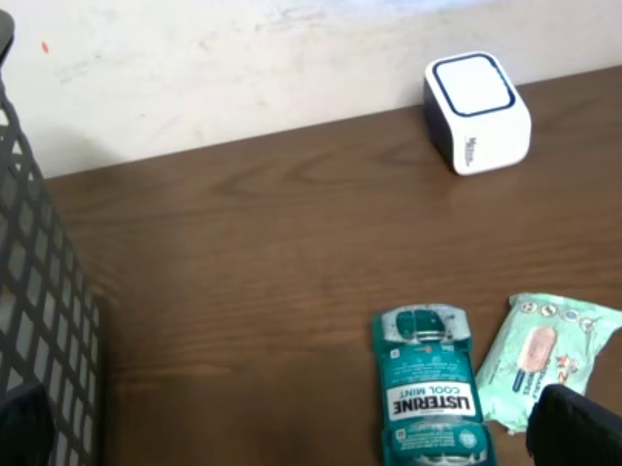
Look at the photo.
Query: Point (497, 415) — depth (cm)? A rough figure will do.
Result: 35 cm
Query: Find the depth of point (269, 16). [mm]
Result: 575 mm
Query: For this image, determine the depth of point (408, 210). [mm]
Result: 536 mm
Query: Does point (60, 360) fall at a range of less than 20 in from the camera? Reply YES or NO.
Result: YES
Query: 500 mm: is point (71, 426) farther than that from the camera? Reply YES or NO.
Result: NO
